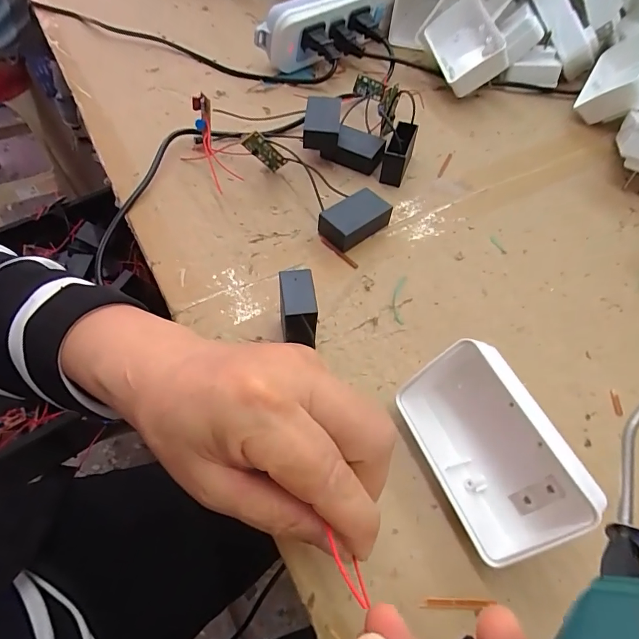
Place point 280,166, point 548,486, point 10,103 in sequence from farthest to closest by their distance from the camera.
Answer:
point 10,103, point 280,166, point 548,486

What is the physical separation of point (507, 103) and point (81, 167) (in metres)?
1.26

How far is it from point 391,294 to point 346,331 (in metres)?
0.04

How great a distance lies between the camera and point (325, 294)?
0.28 meters

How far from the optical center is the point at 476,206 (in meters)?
0.33

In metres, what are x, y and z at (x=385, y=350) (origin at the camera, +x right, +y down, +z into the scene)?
(0.041, 0.019, 0.255)

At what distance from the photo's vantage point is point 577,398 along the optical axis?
24.2cm

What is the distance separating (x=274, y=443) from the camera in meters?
0.14

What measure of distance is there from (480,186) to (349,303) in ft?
0.55

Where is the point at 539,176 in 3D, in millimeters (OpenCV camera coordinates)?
(186, -122, 352)

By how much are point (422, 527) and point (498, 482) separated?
0.142 ft

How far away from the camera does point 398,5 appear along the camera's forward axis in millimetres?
466

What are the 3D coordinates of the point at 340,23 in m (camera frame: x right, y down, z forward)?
(0.022, -0.303, 0.424)

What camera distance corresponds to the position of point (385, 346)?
25.7 centimetres

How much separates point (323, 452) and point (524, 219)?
10.46 inches

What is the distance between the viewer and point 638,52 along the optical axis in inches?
15.86

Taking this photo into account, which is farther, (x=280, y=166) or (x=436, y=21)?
(x=436, y=21)

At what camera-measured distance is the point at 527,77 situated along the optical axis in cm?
43.0

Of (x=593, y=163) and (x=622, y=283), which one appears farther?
(x=593, y=163)

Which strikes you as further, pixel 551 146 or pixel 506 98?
pixel 506 98

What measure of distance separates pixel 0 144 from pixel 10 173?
12.7 centimetres

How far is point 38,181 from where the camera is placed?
1.28m

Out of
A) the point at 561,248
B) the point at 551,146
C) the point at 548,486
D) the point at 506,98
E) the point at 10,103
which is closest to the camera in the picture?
the point at 548,486
